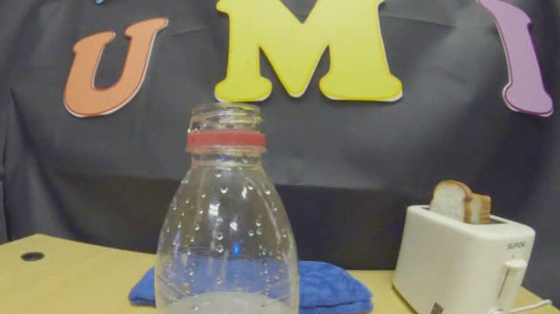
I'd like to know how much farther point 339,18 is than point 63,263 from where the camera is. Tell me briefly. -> Relative to point 63,263, point 339,18 is further back by 11.2 cm.
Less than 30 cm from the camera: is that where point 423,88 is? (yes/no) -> no
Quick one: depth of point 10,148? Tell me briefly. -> Point 10,148 has a depth from the camera of 68.6 cm.
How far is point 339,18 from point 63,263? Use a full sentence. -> The vector from point 339,18 to point 63,263 has a length of 78.2 cm.
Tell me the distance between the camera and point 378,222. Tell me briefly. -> The camera's distance to point 378,222 comes out to 49.8 cm.
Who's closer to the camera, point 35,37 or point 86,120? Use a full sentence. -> For point 35,37 versus point 86,120, closer to the camera is point 86,120.
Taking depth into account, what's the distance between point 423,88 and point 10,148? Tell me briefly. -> The distance separating point 423,88 and point 10,148 is roughly 118.3 cm.
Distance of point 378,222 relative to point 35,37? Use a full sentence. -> A straight line from point 35,37 to point 378,222 would be 135.6 cm long.
